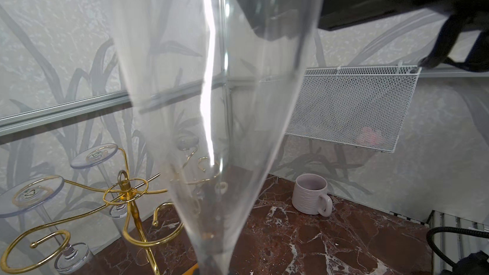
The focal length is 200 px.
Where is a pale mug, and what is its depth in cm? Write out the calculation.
Location: (311, 201)
Opposite edges: (310, 214), (315, 174)
Size in pixels = sqrt((315 - 310)**2 + (214 - 174)**2) = 40 px
Actual size ~ 12.2 cm
Distance = focal length * actual size / size in pixels = 200 * 12.2 / 40 = 61.0 cm
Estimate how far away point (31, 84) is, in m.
0.44
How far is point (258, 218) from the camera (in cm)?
64.0
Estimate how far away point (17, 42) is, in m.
0.41
